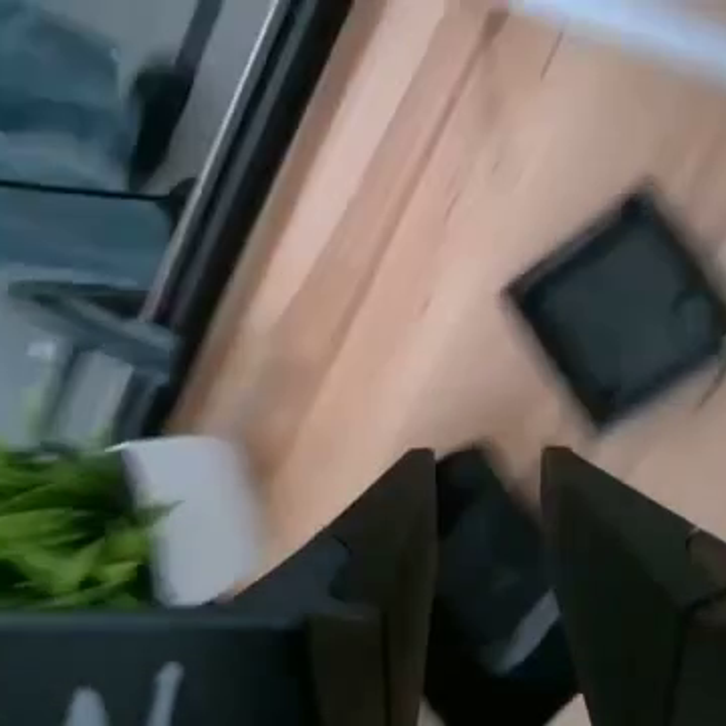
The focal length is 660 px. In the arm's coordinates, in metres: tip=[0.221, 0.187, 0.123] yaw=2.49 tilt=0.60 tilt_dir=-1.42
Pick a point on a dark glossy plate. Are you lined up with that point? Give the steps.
Dark glossy plate: at (485, 591)
Where the gripper would land, going straight down: (631, 444)
Gap right in the image ~ -0.046 m
Gap up in the image ~ -0.050 m
Image right, in the arm's axes = (cos(yaw), sin(yaw)) = (cos(2.49), sin(2.49)) = (-0.795, 0.606)
Image up, in the arm's axes = (-sin(yaw), cos(yaw)) = (-0.606, -0.795)
Move = gap right * image right + gap up * image up = -0.046 * (-0.795, 0.606) + (-0.050) * (-0.606, -0.795) = (0.067, 0.012) m
Goal = tip + move = (0.221, 0.187) + (0.067, 0.012) = (0.288, 0.199) m
Distance to move = sqrt(0.067**2 + 0.012**2) = 0.068 m
Lined up (within 0.02 m)? 0.068 >= 0.02, so no
